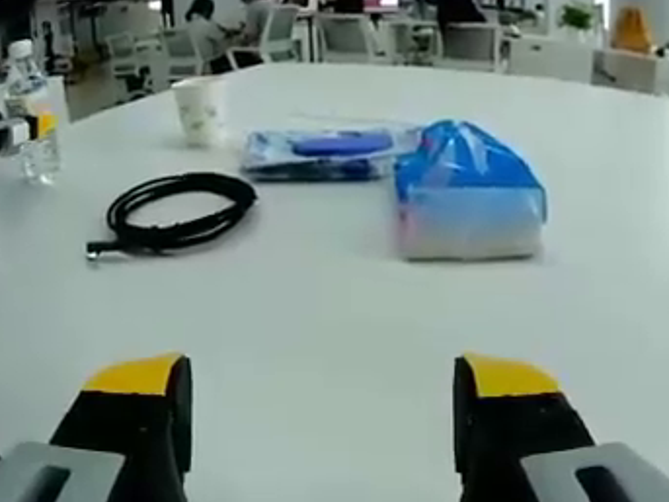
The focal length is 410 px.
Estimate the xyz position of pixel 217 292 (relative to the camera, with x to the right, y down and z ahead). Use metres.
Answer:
(-0.075, 0.028, 0.260)

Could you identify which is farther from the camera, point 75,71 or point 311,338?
point 75,71

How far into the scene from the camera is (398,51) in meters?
2.824

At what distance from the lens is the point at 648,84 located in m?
2.414

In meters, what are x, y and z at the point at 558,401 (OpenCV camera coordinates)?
(0.053, 0.038, 0.084)

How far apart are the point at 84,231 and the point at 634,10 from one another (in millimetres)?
3923

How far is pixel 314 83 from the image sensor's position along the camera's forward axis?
0.909m

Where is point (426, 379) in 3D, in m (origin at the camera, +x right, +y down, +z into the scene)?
(0.046, 0.065, 0.197)

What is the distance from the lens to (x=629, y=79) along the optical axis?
251.1 cm

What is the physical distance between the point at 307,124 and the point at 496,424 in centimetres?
56.7

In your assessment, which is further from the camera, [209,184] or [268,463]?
[209,184]

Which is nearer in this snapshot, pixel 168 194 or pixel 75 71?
pixel 168 194

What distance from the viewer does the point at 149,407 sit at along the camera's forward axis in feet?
0.270

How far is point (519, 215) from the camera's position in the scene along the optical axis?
0.876ft

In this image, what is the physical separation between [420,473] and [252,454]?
0.070 m

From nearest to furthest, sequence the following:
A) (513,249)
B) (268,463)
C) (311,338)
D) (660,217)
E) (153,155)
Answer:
(268,463)
(311,338)
(513,249)
(660,217)
(153,155)

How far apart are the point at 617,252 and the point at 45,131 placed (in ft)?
1.972

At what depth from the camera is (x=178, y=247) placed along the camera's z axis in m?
0.296

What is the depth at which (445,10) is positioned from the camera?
2482 millimetres

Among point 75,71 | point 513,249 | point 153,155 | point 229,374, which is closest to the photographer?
point 229,374

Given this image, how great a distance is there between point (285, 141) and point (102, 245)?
0.814 feet

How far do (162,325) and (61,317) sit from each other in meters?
0.075

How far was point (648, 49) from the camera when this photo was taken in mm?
2325
